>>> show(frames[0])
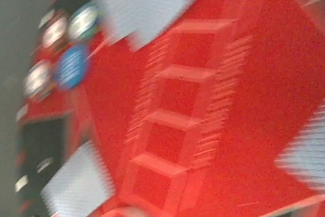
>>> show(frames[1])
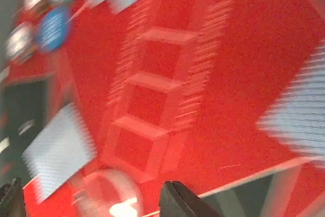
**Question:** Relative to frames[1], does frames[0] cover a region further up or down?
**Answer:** Up

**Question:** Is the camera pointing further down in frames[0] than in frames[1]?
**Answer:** No

